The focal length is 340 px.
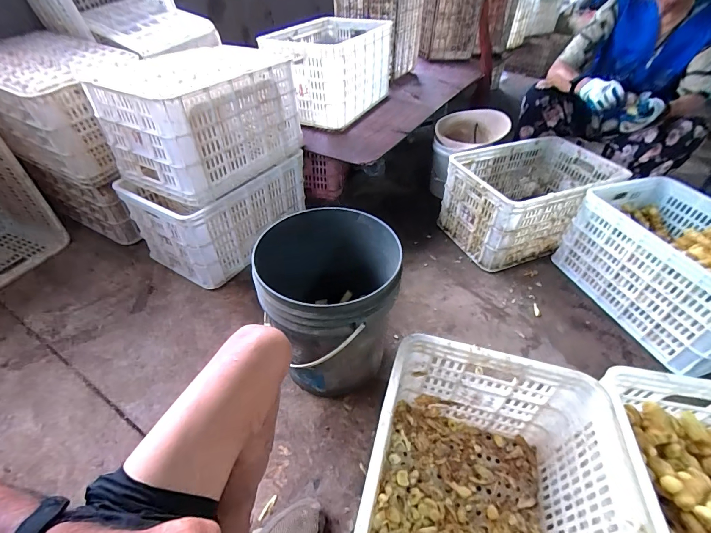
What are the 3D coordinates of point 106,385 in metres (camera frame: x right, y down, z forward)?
(-0.642, 0.306, 0.873)

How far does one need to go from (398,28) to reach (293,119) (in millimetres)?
1001

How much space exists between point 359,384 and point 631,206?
1166 millimetres

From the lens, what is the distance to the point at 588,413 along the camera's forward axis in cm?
59.1

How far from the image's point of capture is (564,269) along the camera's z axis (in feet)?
4.000

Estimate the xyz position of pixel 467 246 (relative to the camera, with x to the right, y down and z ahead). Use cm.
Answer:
(41.8, -7.5, 126.6)

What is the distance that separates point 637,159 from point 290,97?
1.274 meters

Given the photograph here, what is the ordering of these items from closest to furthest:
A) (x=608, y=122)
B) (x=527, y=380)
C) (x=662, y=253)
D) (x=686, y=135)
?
(x=527, y=380)
(x=662, y=253)
(x=686, y=135)
(x=608, y=122)

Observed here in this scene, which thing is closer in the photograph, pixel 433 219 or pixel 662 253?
pixel 662 253

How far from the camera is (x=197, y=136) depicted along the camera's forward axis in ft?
2.920

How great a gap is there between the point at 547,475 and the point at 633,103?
1.091 meters

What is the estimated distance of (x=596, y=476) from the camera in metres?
0.541

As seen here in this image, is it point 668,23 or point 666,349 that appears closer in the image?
point 666,349

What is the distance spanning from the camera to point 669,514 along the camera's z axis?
21.15 inches

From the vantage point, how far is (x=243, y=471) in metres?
0.488

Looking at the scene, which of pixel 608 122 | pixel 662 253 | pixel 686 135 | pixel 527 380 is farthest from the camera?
pixel 608 122

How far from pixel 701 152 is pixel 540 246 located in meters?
1.502

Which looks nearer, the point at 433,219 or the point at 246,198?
the point at 246,198

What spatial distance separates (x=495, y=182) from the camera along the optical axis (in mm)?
1427

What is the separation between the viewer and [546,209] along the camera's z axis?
1.098 m

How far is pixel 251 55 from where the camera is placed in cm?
119.6

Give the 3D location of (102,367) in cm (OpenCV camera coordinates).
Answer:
(-67.6, 27.1, 90.4)

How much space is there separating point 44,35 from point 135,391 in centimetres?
128.4
